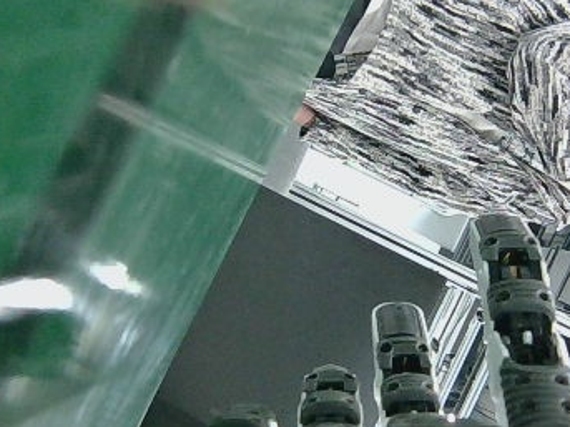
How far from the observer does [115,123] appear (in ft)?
0.325

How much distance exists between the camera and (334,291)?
660 mm

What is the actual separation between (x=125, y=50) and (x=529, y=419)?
11.6cm

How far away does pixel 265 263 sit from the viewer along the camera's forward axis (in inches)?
26.16

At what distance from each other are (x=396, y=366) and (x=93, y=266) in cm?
12.5

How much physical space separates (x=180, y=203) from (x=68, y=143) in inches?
3.06

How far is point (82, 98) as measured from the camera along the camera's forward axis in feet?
0.281

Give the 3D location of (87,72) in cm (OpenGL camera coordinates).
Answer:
(-2.0, 1.5, -8.3)

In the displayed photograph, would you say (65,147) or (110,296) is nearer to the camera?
(65,147)

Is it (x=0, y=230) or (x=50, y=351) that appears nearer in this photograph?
(x=0, y=230)

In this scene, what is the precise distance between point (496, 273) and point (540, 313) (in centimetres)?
1.8

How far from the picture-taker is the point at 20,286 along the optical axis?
96 millimetres

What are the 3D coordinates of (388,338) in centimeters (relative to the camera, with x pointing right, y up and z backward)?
(3.2, -3.9, -23.7)

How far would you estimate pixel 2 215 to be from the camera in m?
0.081

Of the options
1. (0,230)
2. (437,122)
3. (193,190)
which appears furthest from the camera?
(437,122)

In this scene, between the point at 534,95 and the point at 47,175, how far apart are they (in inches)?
45.33

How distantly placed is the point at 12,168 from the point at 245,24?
2.70 inches

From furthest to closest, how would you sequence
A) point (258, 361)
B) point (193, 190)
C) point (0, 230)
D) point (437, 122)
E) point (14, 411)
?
1. point (437, 122)
2. point (258, 361)
3. point (193, 190)
4. point (14, 411)
5. point (0, 230)

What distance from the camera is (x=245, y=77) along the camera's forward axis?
163 mm

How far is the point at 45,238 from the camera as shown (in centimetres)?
9.6

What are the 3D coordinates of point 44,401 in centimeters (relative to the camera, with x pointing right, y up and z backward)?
(-4.0, -3.1, -13.3)

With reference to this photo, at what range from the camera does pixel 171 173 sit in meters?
0.139

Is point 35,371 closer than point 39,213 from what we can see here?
No
